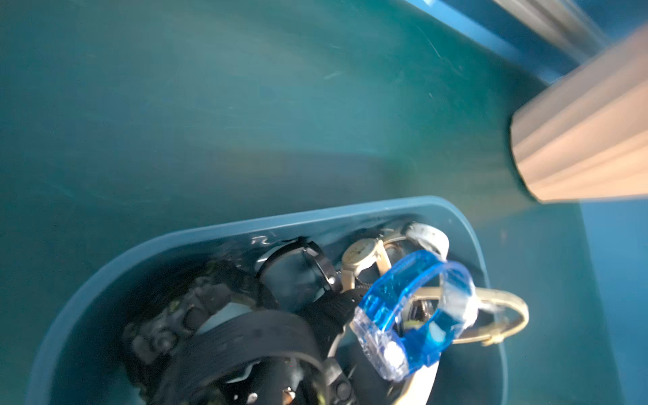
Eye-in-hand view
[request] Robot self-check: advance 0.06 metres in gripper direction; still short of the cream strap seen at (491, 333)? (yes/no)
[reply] No.
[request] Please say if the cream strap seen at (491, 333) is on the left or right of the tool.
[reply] Right.
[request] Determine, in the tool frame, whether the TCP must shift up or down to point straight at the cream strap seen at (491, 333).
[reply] Down.
